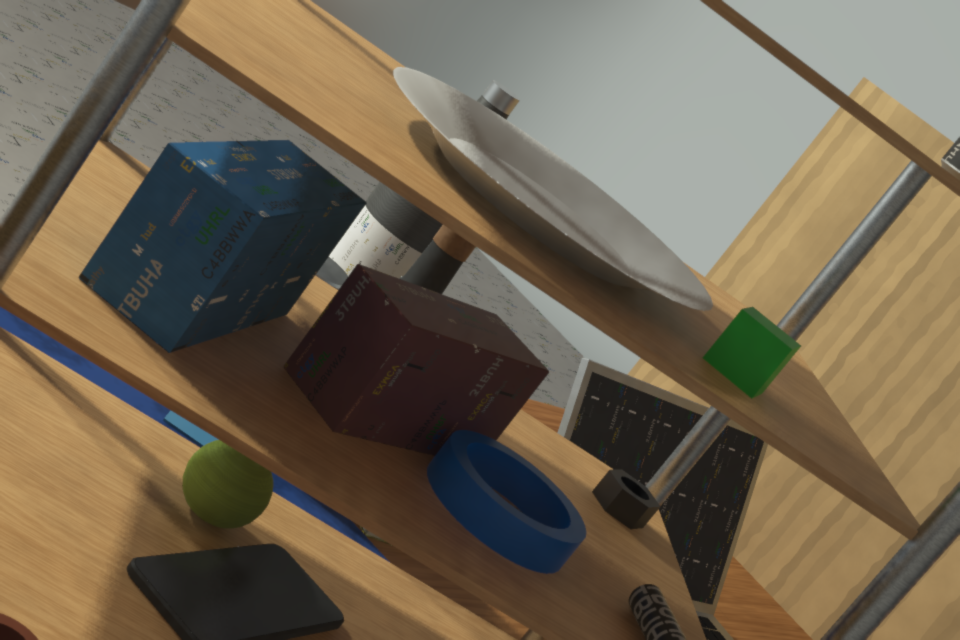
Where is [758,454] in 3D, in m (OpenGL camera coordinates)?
(0.274, -0.132, -1.533)

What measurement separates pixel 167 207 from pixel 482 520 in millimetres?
245

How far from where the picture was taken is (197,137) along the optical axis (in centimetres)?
544.5

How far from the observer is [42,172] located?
726 mm

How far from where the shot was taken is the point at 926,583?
1.653 metres

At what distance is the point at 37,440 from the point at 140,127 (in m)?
4.268

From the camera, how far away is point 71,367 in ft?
3.684

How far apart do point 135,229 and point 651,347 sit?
0.903 ft

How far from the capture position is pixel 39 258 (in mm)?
816

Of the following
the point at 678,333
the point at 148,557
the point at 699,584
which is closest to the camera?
the point at 678,333

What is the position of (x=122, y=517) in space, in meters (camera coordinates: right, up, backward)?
(-0.225, -0.124, -0.979)

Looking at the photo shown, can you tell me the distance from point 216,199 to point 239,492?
278 mm

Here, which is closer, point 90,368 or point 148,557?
point 148,557

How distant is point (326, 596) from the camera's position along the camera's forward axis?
104.4cm

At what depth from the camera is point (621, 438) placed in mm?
1372

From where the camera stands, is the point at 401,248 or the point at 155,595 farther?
the point at 401,248

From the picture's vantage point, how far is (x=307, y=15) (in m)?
0.972
